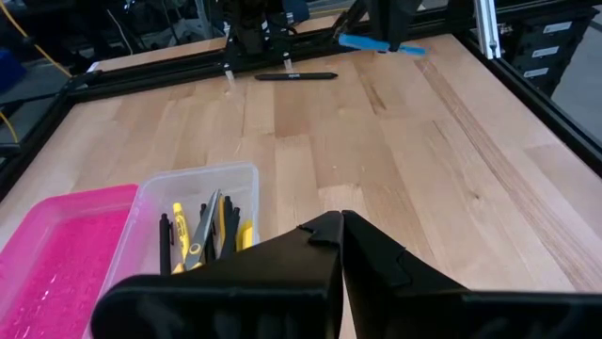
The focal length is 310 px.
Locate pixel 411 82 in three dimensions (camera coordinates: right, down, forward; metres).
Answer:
(0.161, -0.135, 0.454)

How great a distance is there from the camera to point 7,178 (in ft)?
1.383

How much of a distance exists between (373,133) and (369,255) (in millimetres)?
335

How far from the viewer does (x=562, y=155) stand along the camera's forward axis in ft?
1.066

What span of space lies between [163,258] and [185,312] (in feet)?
0.990

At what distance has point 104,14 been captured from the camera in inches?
62.99

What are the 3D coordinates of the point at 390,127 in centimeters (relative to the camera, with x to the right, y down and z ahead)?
(11.3, -5.8, 39.5)

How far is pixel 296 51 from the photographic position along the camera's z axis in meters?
0.537

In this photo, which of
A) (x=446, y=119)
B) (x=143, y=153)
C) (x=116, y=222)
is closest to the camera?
(x=116, y=222)

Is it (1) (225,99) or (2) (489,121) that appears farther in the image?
(1) (225,99)

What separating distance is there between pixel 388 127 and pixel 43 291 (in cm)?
42.3

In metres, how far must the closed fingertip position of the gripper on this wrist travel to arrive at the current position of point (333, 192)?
0.228

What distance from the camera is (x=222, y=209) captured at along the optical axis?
33.3cm

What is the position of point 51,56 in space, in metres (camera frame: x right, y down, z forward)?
(-1.279, -0.590, 1.526)

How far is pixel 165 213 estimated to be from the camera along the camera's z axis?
341 millimetres

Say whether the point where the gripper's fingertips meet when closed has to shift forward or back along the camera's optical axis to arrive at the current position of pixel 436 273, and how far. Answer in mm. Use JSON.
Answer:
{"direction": "back", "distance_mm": 45}

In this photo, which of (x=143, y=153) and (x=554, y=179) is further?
(x=143, y=153)

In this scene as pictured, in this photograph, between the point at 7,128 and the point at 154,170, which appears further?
the point at 7,128

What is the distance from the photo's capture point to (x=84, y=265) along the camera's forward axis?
0.318 metres

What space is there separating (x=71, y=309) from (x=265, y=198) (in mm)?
213

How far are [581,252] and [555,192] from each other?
0.065 metres

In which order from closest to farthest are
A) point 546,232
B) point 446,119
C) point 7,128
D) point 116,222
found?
point 546,232 → point 116,222 → point 446,119 → point 7,128

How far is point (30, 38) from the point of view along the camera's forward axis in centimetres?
145.6

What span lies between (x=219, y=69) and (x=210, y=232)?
0.344 m

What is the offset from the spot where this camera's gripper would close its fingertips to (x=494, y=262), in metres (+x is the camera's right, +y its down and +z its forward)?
(0.154, 0.058, 0.151)

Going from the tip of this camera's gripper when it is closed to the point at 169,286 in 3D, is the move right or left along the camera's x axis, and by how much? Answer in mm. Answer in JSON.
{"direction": "left", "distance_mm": 26}

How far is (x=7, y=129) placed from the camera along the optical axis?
2070 millimetres
